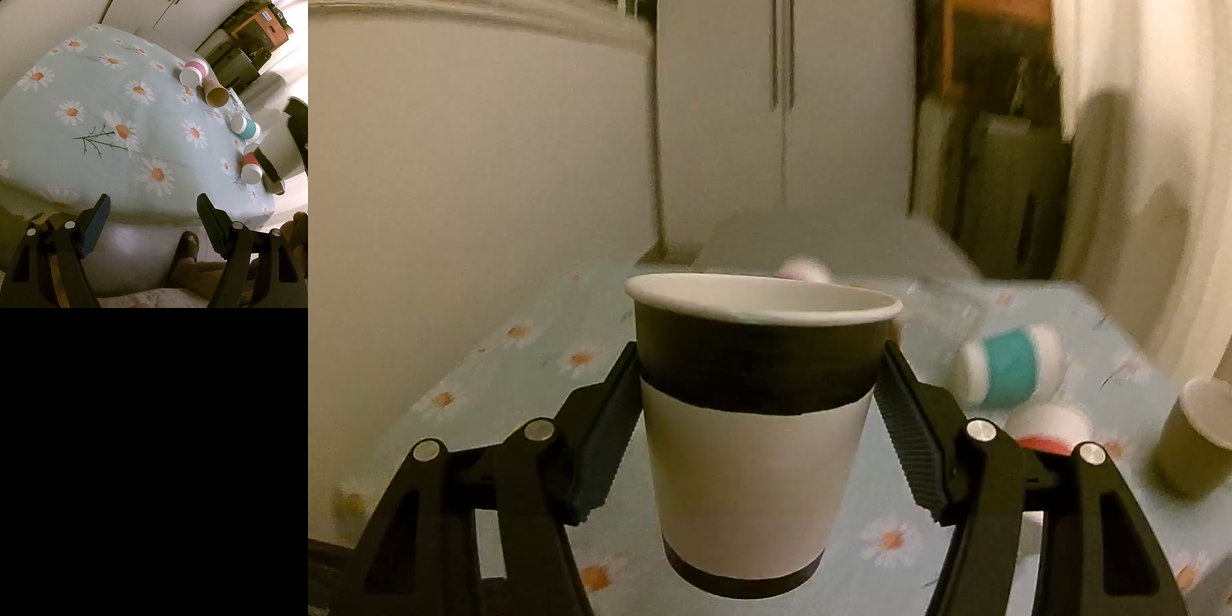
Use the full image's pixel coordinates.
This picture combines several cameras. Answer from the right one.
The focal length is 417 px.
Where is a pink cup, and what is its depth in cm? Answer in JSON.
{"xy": [804, 269], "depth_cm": 43.4}
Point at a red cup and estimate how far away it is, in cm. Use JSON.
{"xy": [1052, 427], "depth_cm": 19.4}
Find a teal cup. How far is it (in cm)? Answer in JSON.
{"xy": [1009, 365], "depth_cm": 28.5}
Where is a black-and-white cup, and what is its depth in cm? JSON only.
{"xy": [761, 429], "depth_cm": 7.9}
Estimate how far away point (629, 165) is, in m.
1.43
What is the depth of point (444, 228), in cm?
61.3
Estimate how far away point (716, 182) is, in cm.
162.8
